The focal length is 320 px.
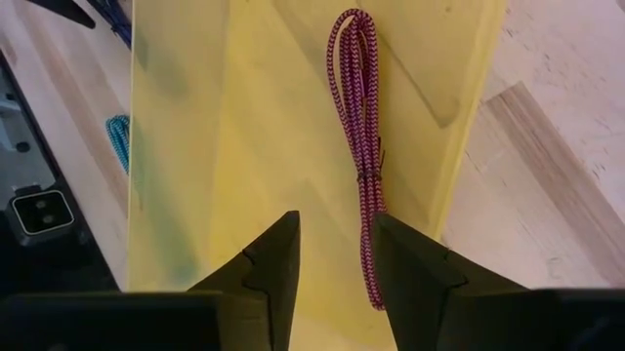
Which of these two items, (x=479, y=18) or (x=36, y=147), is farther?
(x=36, y=147)

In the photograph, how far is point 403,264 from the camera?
0.078 meters

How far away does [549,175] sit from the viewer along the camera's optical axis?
0.511ft

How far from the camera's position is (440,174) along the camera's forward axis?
17.8cm

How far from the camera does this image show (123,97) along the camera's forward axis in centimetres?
29.4

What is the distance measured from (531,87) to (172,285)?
275mm

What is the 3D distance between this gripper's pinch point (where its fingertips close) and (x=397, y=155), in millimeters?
93

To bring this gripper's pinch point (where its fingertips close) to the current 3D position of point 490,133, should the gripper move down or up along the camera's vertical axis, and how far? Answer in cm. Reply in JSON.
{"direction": "up", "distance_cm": 4.0}

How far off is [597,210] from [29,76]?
52.7 centimetres

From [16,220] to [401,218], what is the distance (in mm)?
371

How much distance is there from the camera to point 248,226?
24.9 centimetres

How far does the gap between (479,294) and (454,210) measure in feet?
0.451

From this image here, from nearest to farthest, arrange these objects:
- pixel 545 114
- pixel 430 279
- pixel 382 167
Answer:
pixel 430 279
pixel 545 114
pixel 382 167

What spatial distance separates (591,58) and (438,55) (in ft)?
0.214

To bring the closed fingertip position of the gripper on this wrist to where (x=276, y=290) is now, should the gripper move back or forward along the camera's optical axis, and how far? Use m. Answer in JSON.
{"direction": "back", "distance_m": 0.045}

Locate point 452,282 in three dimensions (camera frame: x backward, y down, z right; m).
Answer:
(-0.061, 0.021, 0.027)

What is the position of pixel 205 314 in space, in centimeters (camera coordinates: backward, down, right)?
(-3.5, 1.6, -1.2)

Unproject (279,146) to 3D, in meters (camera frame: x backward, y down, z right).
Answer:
(-0.224, -0.020, -0.022)

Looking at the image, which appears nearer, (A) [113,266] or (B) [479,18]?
(B) [479,18]

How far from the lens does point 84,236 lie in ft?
1.169

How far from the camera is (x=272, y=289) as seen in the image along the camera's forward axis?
61 mm

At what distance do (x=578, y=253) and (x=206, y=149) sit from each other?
0.788 ft

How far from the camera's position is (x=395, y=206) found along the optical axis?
192 millimetres

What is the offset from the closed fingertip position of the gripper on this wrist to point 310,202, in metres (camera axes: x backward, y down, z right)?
(-0.111, 0.000, -0.011)

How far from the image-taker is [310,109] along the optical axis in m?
0.210

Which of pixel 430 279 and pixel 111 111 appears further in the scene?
pixel 111 111

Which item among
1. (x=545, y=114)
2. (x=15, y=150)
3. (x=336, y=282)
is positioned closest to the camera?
(x=545, y=114)
